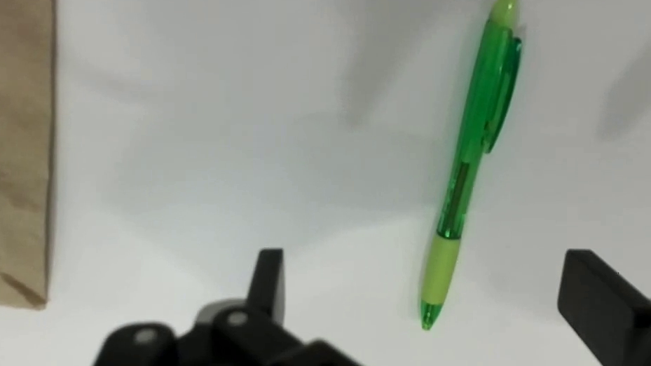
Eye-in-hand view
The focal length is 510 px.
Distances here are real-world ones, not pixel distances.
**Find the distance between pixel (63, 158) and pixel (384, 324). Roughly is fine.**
164 millimetres

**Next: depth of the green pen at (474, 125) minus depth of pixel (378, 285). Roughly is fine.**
-42 millimetres

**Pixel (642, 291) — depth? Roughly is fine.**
230 millimetres

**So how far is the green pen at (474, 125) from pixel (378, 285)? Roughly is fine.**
87 millimetres

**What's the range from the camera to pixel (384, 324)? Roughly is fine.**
249 millimetres

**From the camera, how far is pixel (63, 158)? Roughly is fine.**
220 millimetres

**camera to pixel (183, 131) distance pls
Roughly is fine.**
212 millimetres

